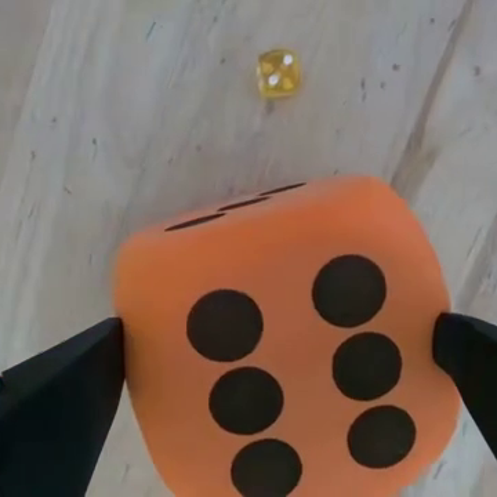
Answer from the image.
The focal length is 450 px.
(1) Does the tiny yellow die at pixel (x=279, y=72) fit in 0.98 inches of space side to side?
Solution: yes
